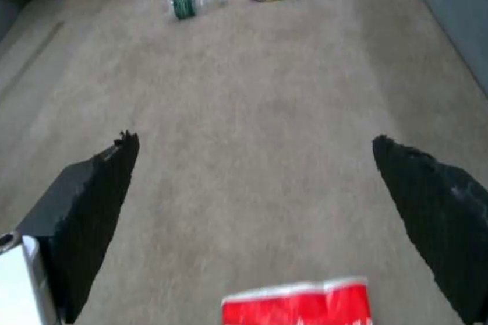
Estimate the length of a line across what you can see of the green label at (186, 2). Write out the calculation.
True span ≈ 6.0 cm
Edges: (173, 5), (194, 1)
Apparent span = √((194 - 173)² + (5 - 1)²) = 21 px
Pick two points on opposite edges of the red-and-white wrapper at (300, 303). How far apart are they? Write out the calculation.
True span ≈ 16.1 cm
Edges: (222, 303), (368, 303)
Apparent span = 368 - 222 = 146 px
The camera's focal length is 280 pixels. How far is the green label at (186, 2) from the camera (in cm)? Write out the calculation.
Distance = focal length · true span / apparent span = 280 · 6.0 / 21 = 80.0 cm
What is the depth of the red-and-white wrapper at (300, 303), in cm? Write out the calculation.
Distance = focal length · true span / apparent span = 280 · 16.1 / 146 = 30.9 cm
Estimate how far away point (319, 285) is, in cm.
32.0
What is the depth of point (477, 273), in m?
0.074
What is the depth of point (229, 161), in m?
0.476
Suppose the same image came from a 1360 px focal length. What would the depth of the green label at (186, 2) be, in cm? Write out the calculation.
Distance = focal length · true span / apparent span = 1360 · 6.0 / 21 = 388.6 cm
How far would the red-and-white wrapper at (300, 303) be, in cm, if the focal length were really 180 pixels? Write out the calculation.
Distance = focal length · true span / apparent span = 180 · 16.1 / 146 = 19.8 cm
